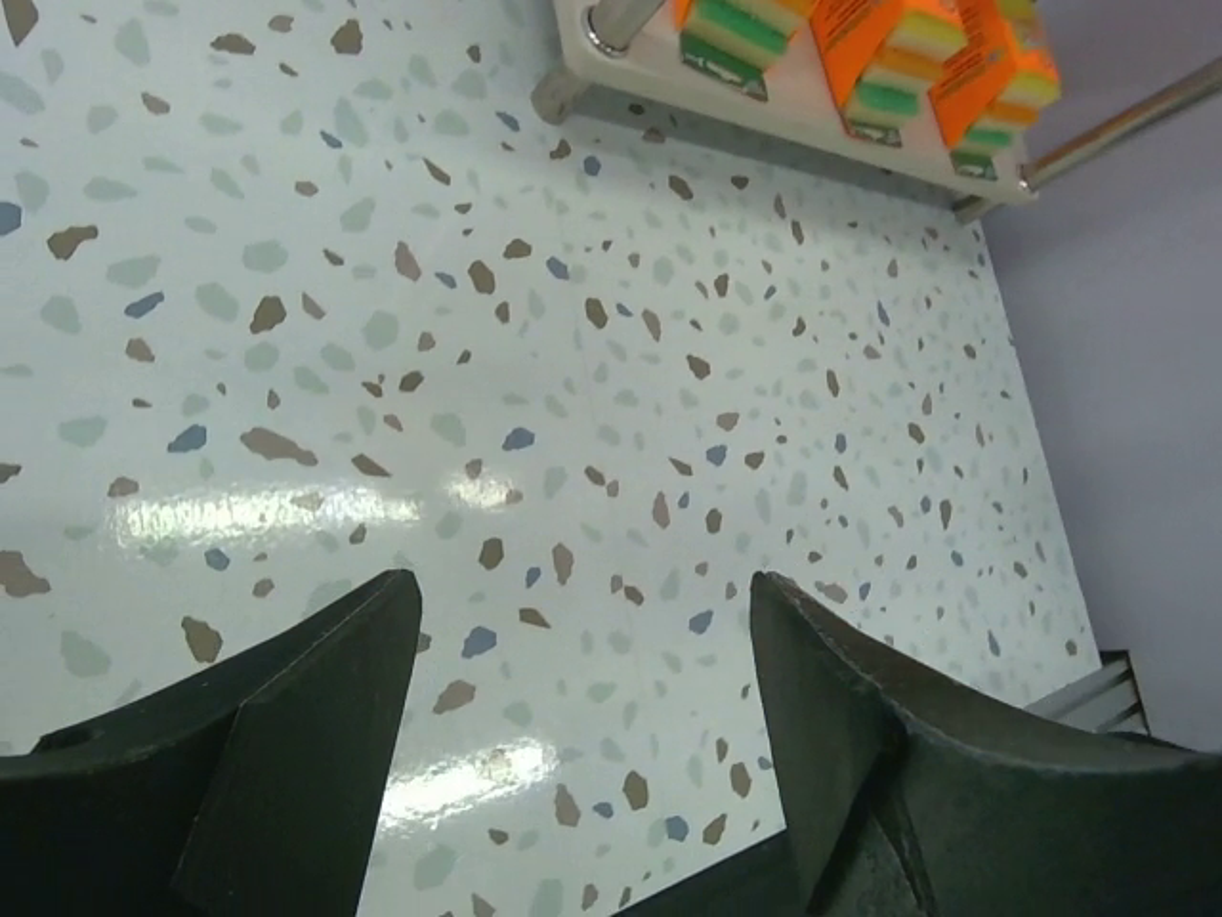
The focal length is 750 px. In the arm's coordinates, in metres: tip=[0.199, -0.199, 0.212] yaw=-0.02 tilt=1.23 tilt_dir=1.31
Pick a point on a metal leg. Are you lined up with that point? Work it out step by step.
Metal leg: at (613, 29)
Going straight down, the gripper lands at: (330, 647)
Gap right in the image ≈ 0.084 m
Gap up in the image ≈ 0.308 m
Image right, in the arm's axes = (cos(yaw), sin(yaw)) = (cos(-0.02), sin(-0.02)) = (1.000, -0.020)
Image up, in the arm's axes = (-sin(yaw), cos(yaw)) = (0.020, 1.000)
Move = gap right × image right + gap up × image up = 0.084 × (1.000, -0.020) + 0.308 × (0.020, 1.000) = (0.090, 0.306) m
New position = tip + move = (0.199, -0.199) + (0.090, 0.306) = (0.289, 0.107) m
Distance to move = √(0.090² + 0.306²) = 0.319 m
Lined up (within 0.02 m)? 0.319 ≥ 0.02, so no
